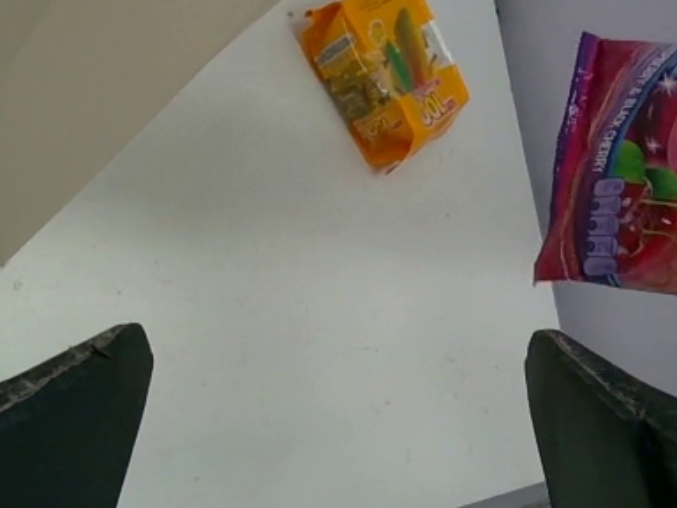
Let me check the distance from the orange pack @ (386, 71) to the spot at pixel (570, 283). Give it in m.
0.425 meters.
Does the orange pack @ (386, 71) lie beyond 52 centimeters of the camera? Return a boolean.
True
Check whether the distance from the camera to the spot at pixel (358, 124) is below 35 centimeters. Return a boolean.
False
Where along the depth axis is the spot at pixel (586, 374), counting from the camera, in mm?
111 millimeters.
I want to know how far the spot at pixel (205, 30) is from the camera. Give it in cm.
24.3 centimeters.
